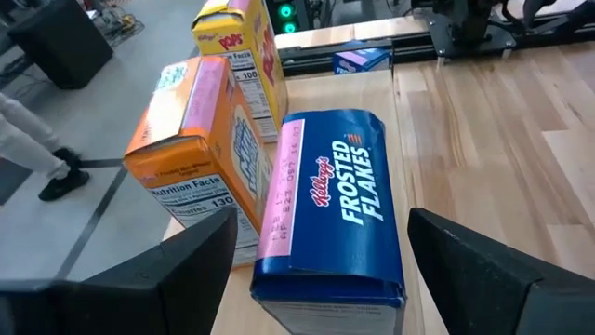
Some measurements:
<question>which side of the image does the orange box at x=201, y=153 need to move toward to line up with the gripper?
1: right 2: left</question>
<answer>1: right</answer>
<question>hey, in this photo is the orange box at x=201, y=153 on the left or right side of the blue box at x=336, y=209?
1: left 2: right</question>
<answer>1: left</answer>
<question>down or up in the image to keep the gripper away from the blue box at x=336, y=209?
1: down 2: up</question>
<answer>1: down</answer>
